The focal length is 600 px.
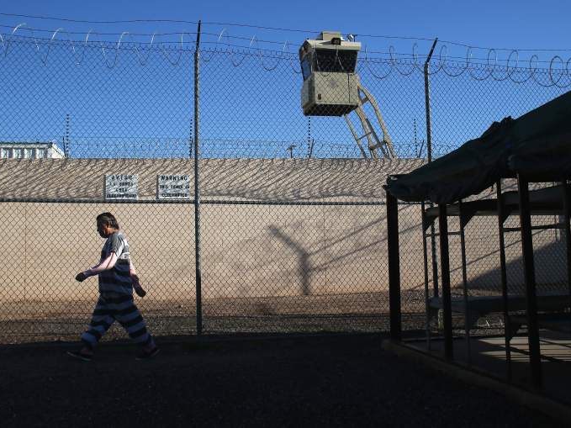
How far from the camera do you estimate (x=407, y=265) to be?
12990 mm

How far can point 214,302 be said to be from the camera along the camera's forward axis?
11430mm

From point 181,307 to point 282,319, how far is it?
2621 mm

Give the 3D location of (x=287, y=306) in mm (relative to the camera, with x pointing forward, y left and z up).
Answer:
(10595, -30, -1639)

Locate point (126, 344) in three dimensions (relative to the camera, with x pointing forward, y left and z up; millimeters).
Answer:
(6321, 1672, -1372)

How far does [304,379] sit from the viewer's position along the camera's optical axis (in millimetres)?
5037

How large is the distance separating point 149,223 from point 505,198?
8.78 m

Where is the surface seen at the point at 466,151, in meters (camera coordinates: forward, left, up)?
(4.66, -1.42, 0.49)

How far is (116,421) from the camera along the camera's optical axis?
13.0 ft

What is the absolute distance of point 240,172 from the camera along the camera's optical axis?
12.6 meters

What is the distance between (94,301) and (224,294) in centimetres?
252

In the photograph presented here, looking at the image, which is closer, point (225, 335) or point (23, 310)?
point (225, 335)

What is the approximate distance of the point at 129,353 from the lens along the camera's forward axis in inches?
246

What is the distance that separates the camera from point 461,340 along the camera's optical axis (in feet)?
21.0

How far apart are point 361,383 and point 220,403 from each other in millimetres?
1189

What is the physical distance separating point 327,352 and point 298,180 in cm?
687

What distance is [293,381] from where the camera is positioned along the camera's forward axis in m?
4.99

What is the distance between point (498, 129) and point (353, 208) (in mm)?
8490

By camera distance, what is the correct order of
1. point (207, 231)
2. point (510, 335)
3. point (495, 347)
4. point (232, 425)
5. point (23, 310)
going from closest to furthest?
point (232, 425) < point (510, 335) < point (495, 347) < point (23, 310) < point (207, 231)

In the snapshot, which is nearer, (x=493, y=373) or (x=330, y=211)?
(x=493, y=373)

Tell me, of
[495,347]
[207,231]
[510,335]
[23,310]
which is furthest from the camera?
[207,231]

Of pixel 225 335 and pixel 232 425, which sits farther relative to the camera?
pixel 225 335

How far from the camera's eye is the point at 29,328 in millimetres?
7990
